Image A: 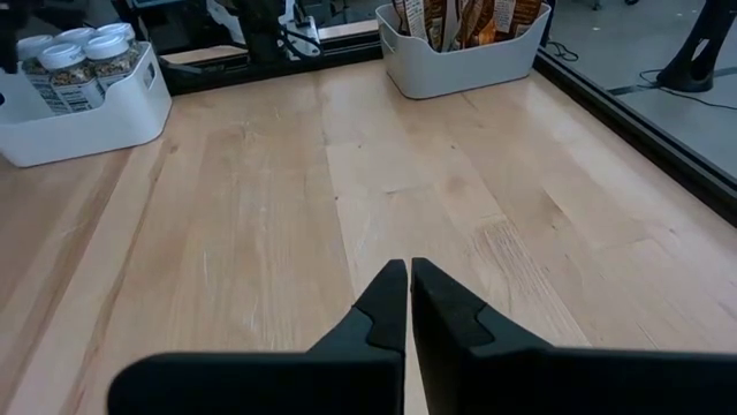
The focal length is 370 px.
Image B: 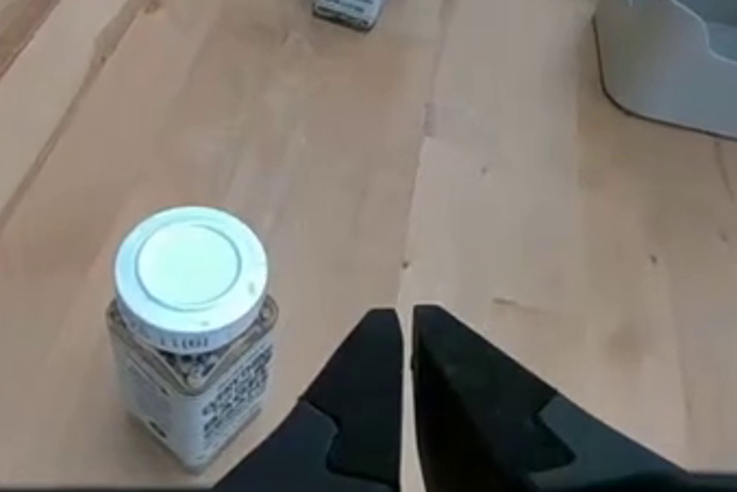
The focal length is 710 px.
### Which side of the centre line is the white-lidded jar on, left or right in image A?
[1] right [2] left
[2]

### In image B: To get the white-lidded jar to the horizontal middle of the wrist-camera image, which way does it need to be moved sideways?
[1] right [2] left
[1]

